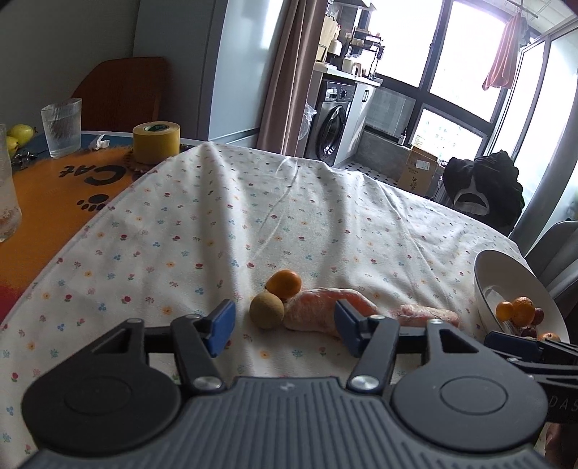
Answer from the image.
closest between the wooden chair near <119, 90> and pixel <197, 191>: Pixel <197, 191>
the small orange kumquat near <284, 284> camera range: 0.219 m
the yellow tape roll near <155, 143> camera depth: 0.356 m
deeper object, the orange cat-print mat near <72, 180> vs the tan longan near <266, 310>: The orange cat-print mat
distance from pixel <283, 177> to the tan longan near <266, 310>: 0.265 m
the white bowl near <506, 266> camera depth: 0.300 m
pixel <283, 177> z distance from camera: 0.409 m
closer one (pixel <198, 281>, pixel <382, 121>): Pixel <198, 281>
